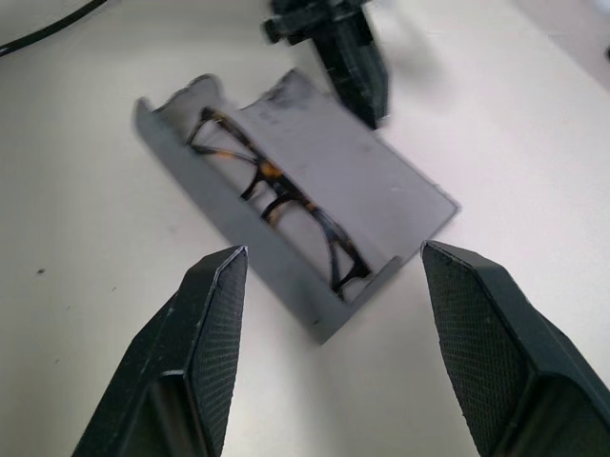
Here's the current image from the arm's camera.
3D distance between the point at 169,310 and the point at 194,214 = 0.150 m
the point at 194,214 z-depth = 0.212 m
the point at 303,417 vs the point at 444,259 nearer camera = the point at 444,259
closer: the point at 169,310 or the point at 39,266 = the point at 169,310
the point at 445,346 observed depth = 0.088 m
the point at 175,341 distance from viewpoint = 0.062 m
